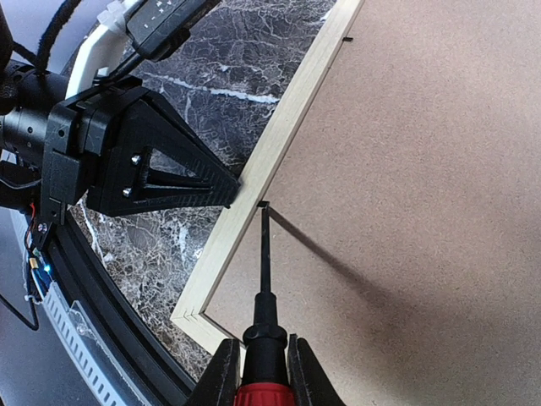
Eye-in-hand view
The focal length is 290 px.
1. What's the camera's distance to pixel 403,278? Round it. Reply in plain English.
Its depth is about 5 inches.
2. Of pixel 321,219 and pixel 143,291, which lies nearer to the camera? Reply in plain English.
Pixel 321,219 is nearer.
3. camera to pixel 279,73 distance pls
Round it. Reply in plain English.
8 inches.
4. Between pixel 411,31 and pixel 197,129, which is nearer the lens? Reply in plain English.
Pixel 411,31 sits closer.
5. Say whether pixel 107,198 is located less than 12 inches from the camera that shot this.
Yes.
